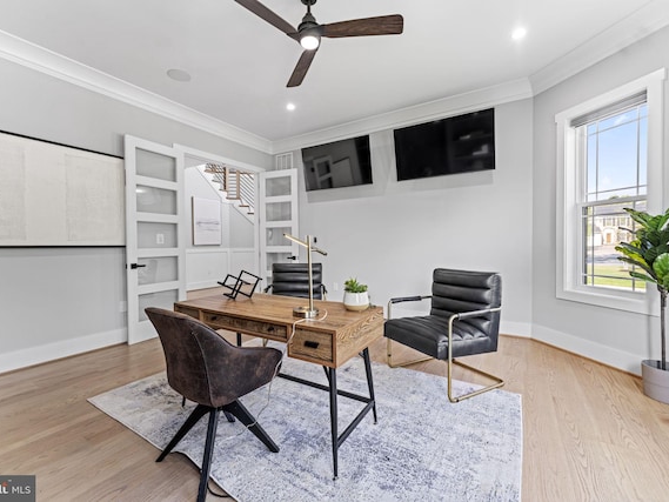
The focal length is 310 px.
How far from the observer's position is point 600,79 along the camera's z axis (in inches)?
113

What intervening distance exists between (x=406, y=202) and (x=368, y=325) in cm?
284

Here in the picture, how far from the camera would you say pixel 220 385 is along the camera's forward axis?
139 centimetres

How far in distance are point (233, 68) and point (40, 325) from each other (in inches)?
121

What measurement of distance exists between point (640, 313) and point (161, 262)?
4.83m

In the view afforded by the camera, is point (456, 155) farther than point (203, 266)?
No

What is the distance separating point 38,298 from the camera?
284cm

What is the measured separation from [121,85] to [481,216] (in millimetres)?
4349

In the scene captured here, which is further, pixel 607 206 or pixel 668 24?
pixel 607 206

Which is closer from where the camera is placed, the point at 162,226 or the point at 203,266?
the point at 162,226

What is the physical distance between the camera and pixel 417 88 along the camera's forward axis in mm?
3601

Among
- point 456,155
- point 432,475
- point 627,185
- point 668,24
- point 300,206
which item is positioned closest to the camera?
point 432,475

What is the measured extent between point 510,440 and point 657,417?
109 cm

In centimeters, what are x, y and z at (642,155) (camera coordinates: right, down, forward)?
(261, -81, 266)

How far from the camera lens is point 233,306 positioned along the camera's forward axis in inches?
80.7

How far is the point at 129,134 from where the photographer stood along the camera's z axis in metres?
3.48

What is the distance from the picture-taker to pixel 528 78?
11.1 feet

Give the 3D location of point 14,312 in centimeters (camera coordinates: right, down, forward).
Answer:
(-283, 54, 270)

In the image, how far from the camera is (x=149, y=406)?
84.7 inches

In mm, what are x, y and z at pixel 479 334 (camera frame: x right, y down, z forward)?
(1103, 638, 2385)

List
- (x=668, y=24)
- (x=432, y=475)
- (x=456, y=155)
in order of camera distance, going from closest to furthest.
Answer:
(x=432, y=475) → (x=668, y=24) → (x=456, y=155)

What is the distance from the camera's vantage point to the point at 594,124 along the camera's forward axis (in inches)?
120

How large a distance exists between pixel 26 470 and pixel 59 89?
10.5ft
